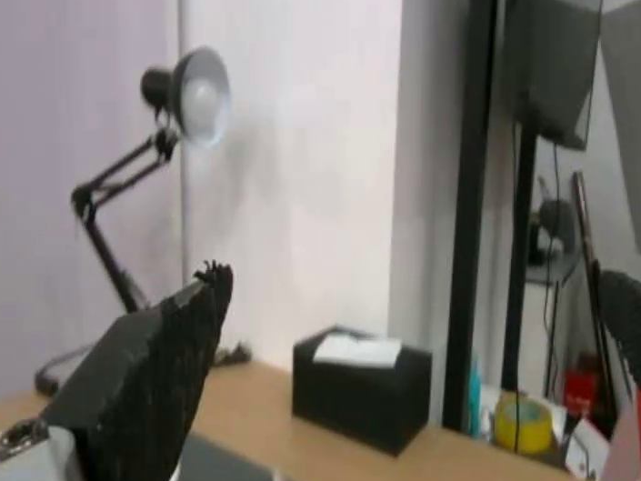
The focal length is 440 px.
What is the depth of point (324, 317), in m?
0.846
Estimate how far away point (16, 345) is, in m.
1.030
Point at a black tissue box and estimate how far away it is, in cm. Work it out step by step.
Pixel: (372, 405)
Opposite edges: (293, 368), (428, 409)
Span in pixels = √((428 - 293)² + (409 - 368)²) = 141 px
True span ≈ 22.6 cm
Depth = focal length × true span / span in pixels = 440 × 22.6 / 141 = 70.5 cm
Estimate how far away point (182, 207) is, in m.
0.972
